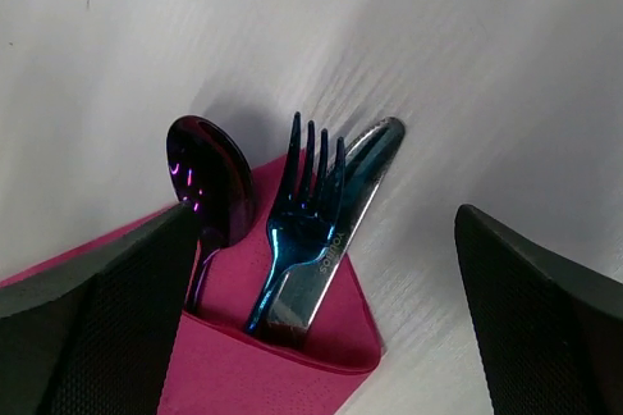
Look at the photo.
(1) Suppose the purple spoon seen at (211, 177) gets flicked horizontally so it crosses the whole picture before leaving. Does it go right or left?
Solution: right
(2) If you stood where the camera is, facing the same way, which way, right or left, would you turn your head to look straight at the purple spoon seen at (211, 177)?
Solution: left
